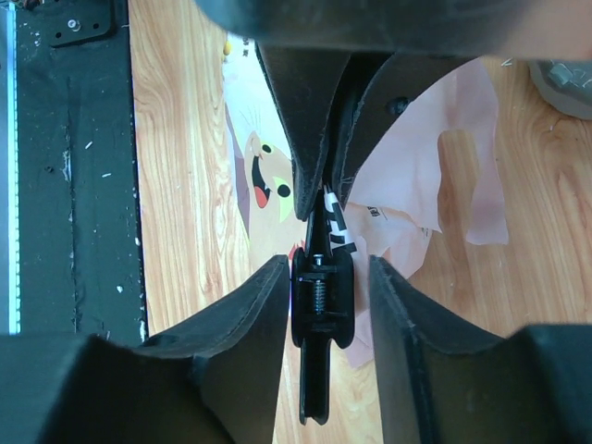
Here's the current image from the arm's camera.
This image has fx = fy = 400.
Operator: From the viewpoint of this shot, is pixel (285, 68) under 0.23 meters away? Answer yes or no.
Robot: Yes
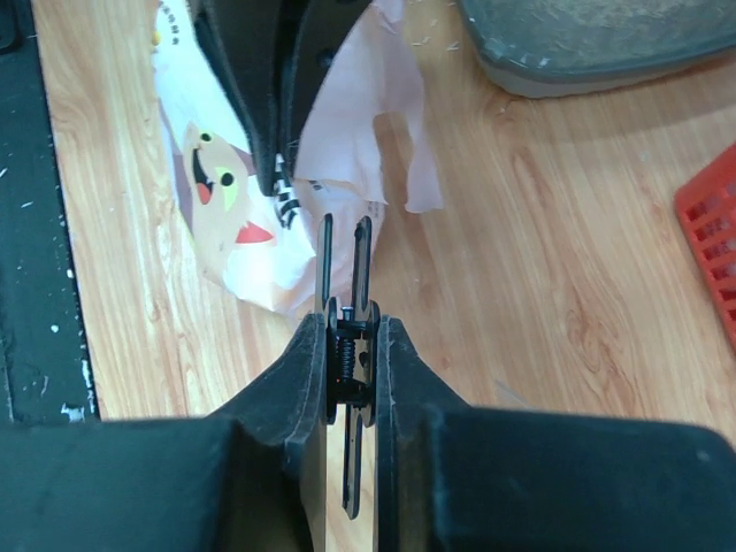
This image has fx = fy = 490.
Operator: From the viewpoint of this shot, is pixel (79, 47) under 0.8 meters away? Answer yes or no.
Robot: Yes
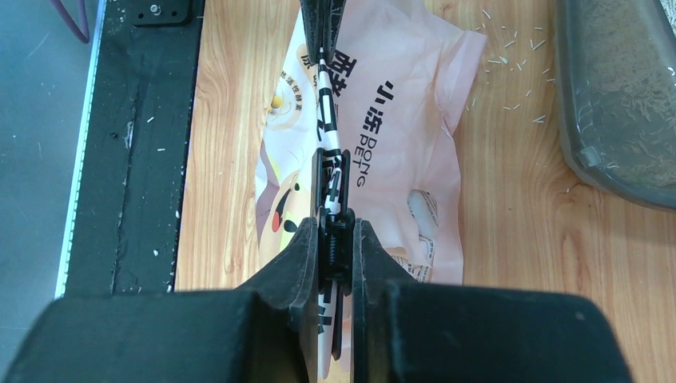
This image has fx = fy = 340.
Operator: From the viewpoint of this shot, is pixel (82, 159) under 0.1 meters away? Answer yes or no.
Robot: No
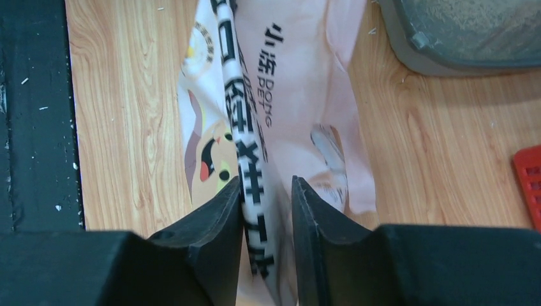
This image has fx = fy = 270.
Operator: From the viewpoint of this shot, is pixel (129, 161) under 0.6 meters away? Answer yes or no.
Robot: Yes
